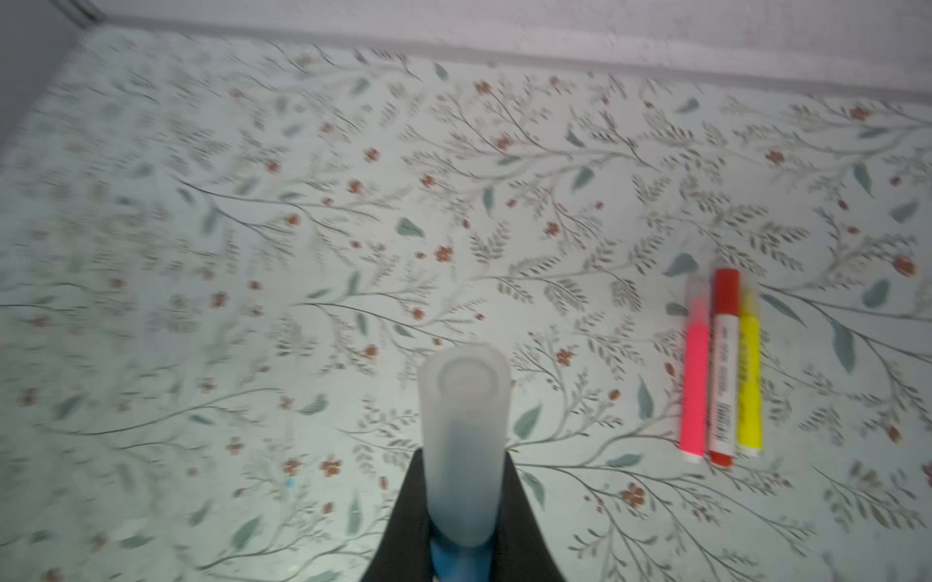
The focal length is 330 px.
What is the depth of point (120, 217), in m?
0.38
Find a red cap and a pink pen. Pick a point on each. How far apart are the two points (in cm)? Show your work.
Red cap: pixel (726, 299), depth ≈ 26.6 cm
Pink pen: pixel (697, 285), depth ≈ 28.5 cm
Difference in the image plane ≈ 1.5 cm
Depth difference = 28.5 - 26.6 = 1.9 cm
Distance = sqrt(difference in the image plane^2 + depth difference^2) = sqrt(1.5^2 + 1.9^2) = 2.4 cm
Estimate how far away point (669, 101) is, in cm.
34.1
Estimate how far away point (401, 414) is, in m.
0.28
